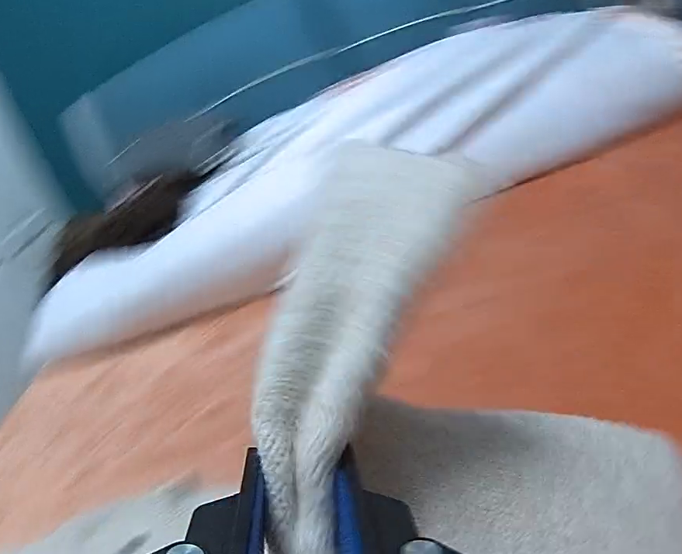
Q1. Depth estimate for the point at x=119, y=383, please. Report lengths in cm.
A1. Its depth is about 67.3cm.

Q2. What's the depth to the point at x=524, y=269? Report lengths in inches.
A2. 20.9in or so.

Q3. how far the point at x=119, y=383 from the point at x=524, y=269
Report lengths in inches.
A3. Just about 23.5in.

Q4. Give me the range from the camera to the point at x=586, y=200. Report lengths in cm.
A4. Approximately 61.1cm.

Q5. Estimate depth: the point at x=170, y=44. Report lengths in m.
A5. The depth is 1.444m.

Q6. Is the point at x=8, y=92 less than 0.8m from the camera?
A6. No

